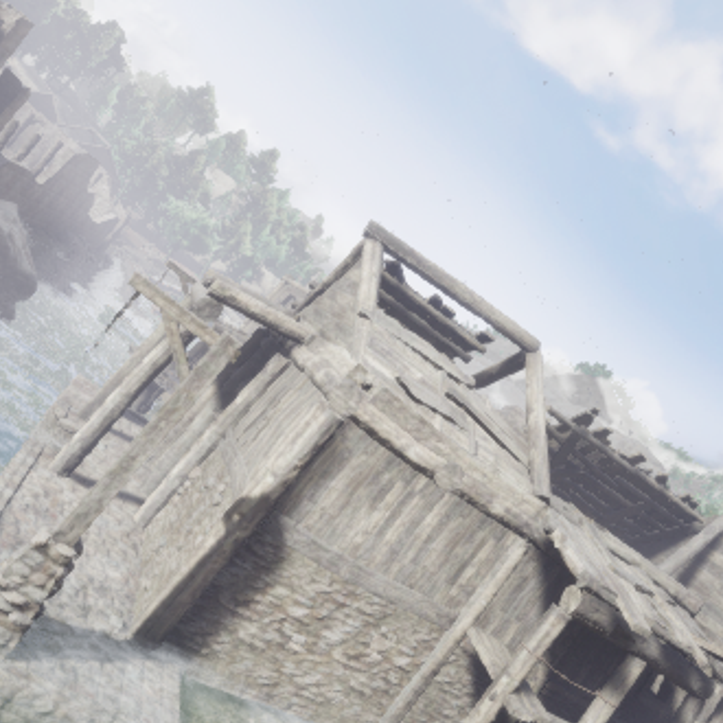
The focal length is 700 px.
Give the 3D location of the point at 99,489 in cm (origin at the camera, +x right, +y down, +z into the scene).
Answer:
(-339, 180, 1004)

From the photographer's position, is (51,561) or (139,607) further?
(139,607)

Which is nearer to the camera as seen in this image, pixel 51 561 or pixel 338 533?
pixel 51 561

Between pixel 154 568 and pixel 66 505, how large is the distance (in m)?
2.82

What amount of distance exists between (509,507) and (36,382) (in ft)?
65.1

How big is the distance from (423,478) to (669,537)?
1335 cm

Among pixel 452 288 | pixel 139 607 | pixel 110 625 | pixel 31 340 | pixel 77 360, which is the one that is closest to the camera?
pixel 110 625

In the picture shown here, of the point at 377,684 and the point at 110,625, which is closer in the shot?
the point at 110,625

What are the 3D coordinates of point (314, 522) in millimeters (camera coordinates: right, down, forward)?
(-794, 2944, 12706)

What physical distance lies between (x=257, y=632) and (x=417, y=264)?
898 centimetres

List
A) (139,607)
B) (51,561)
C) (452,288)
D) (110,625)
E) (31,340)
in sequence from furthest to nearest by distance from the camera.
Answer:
(31,340), (452,288), (139,607), (110,625), (51,561)

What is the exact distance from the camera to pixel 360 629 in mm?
13144

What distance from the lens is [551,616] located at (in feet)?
38.4

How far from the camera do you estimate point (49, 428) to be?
2015 cm

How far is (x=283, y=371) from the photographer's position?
662 inches

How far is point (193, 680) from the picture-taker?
1297 cm

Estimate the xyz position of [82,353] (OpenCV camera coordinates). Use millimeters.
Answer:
(-12971, 52, 37511)

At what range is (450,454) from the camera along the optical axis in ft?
43.2

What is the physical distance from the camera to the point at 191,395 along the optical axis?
10.1 metres

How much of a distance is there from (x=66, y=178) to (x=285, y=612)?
2166 inches

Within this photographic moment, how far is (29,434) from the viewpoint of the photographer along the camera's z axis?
2015cm

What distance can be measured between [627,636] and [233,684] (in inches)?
292

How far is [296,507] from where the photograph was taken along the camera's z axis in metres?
12.6
